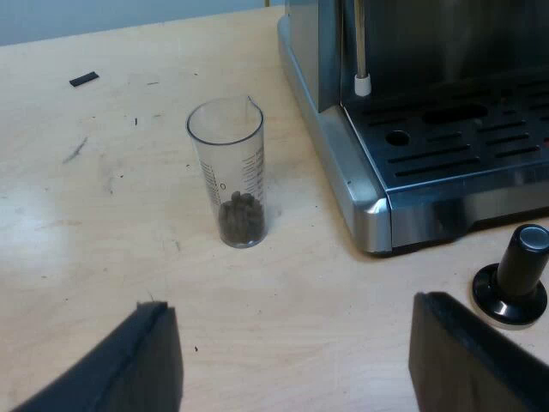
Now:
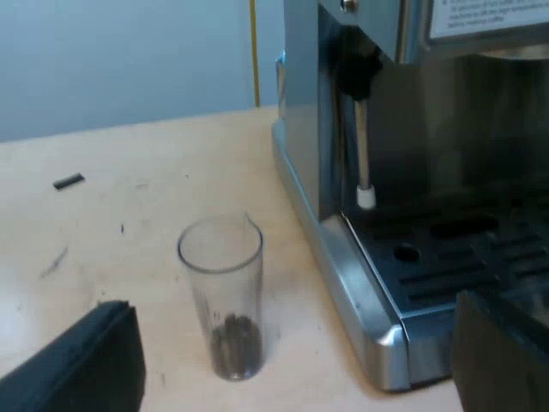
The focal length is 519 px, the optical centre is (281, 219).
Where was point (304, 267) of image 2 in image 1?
[305, 156]
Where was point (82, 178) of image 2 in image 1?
[97, 77]
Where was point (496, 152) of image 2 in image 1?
[489, 43]
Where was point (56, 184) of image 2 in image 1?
[72, 82]
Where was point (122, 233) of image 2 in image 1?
[136, 125]
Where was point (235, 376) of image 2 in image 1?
[240, 244]
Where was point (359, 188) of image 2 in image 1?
[357, 77]
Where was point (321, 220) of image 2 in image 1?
[320, 110]
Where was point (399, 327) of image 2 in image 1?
[384, 200]
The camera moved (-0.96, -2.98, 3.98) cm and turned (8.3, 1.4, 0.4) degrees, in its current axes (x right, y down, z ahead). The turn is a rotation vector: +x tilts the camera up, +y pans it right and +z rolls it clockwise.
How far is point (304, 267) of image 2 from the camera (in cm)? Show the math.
In image 1: (305, 156)
Lens distortion: small
Corrected for the turn = (305, 156) rotated by (-8.3, -1.4, -0.4) degrees = (292, 231)
Shift in y = 231 - 267 = -36 px
Pixels from centre = 231 - 219 = 12 px
Depth = (focal length * move down - pixels from centre * move ahead) / shift = (519 * (-2.98) - 12 * 3.98) / (-36) = (-1546.62 - 47.76) / (-36) = -1594.38 / (-36) = 44.3 cm
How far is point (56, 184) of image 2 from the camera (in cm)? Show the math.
In image 1: (72, 82)
Lens distortion: small
Corrected for the turn = (72, 82) rotated by (-8.3, -1.4, -0.4) degrees = (62, 160)
Shift in y = 160 - 184 = -24 px
Pixels from centre = 160 - 219 = -59 px
Depth = (focal length * move down - pixels from centre * move ahead) / shift = (519 * (-2.98) - (-59) * 3.98) / (-24) = (-1546.62 - (-234.82)) / (-24) = -1311.8 / (-24) = 54.7 cm
